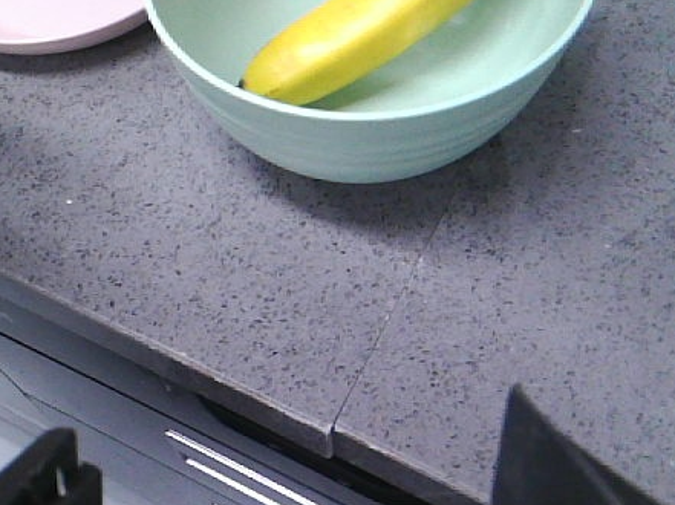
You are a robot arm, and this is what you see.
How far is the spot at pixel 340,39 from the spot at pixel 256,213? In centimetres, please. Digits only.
9.4
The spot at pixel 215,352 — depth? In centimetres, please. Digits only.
33.6
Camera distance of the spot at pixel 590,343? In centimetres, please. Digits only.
34.0
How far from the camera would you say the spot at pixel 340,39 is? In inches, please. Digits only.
14.5
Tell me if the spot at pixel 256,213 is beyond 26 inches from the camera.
No
